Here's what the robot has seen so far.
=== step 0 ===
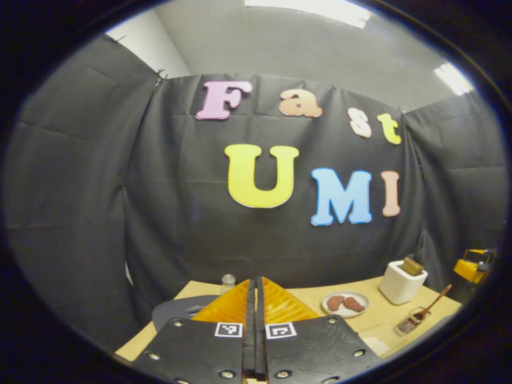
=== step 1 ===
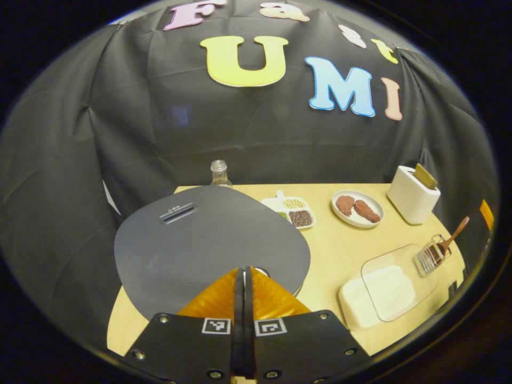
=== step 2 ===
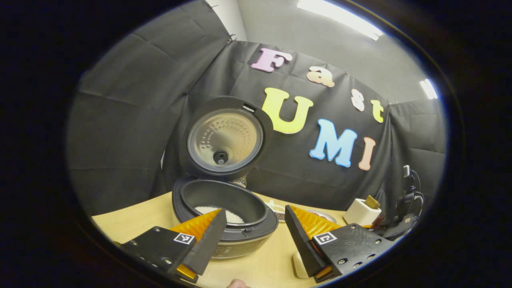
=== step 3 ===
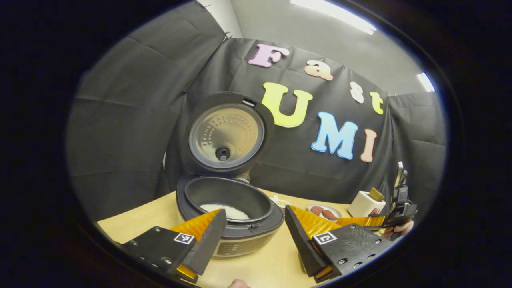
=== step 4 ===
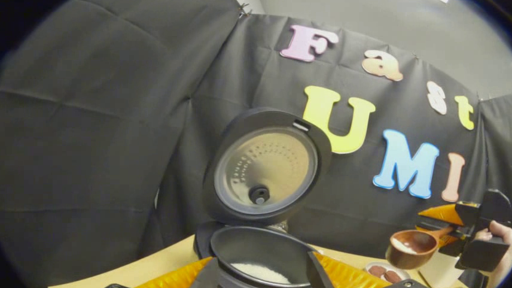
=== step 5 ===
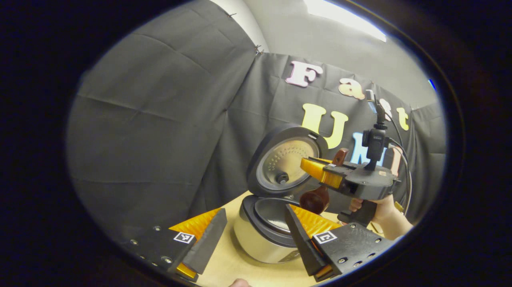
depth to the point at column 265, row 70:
1037mm
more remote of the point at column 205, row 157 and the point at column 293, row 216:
The point at column 205, row 157
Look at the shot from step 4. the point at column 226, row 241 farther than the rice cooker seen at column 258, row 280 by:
124mm
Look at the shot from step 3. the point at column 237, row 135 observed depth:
369mm
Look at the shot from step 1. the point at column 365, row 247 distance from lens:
426mm
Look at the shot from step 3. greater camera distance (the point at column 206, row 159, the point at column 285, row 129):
The point at column 285, row 129
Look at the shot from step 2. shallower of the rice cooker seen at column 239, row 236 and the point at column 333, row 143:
The rice cooker seen at column 239, row 236
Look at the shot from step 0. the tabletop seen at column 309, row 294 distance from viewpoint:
706mm
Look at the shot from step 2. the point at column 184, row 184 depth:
276mm
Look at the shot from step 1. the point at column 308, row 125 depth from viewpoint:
687mm
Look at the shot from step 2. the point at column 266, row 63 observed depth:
917mm
